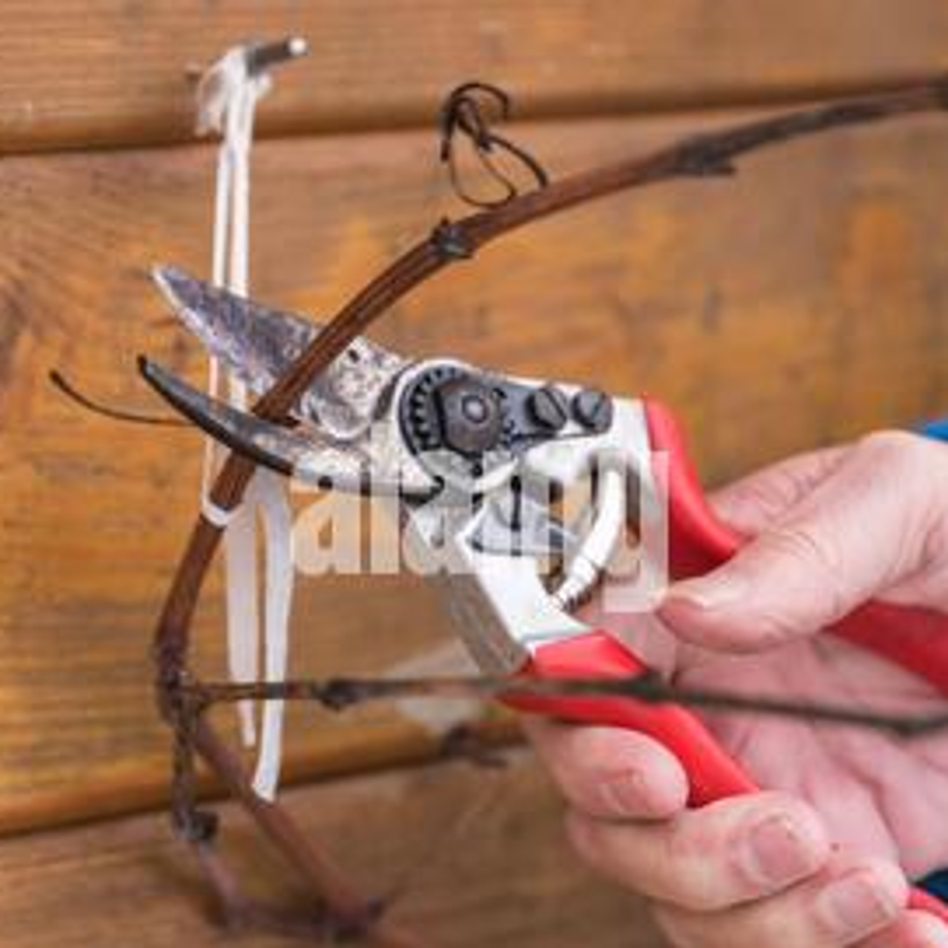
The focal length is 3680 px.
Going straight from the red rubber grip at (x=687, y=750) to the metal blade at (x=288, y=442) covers 11.2 cm.
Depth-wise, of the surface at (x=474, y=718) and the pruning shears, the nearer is the pruning shears.
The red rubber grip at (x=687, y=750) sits 77.9 cm from the camera.
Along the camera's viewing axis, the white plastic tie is 77.0 cm out.
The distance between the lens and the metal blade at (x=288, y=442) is 73.7 cm.
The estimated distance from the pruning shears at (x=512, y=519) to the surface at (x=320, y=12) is 14.5 cm.
